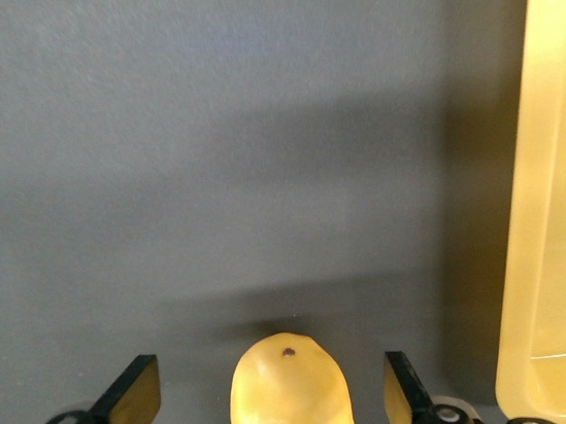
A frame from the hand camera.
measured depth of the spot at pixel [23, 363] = 21.1 cm
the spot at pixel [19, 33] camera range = 15.9 cm
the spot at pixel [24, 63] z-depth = 16.3 cm
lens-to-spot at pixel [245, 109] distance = 16.7 cm
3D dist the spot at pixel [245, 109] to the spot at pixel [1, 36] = 9.6 cm
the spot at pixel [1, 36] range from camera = 16.0 cm
